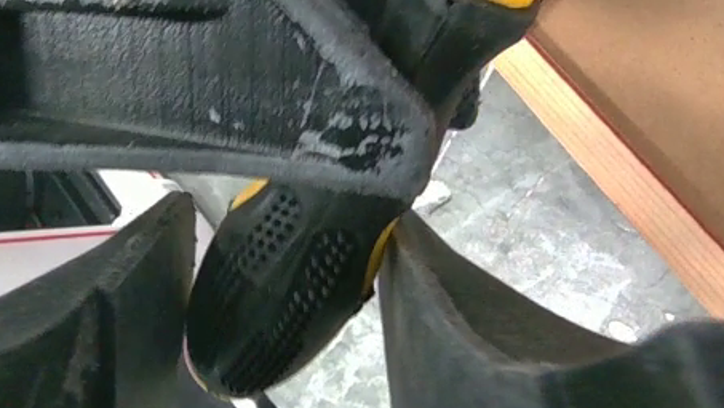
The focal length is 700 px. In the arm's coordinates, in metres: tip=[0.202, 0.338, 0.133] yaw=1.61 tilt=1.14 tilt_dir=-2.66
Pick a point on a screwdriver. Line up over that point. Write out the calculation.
Screwdriver: at (304, 236)
Where the gripper would land: (533, 200)
Gap right in the image ~ 0.031 m (as if seen from straight overhead; perspective puts the point's pixel left of the landing spot)
Gap up in the image ~ -0.002 m
Image right, in the arm's axes = (cos(yaw), sin(yaw)) = (cos(1.61), sin(1.61)) = (-0.039, 0.999)
Image up, in the arm's axes = (-sin(yaw), cos(yaw)) = (-0.999, -0.039)
Move = gap right * image right + gap up * image up = 0.031 * (-0.039, 0.999) + (-0.002) * (-0.999, -0.039) = (0.001, 0.031) m
Target = tip + move = (0.202, 0.338) + (0.001, 0.031) = (0.203, 0.369) m
Distance to move = sqrt(0.001**2 + 0.031**2) = 0.031 m
Lined up to begin with (within 0.02 m)? 0.031 >= 0.02, so no
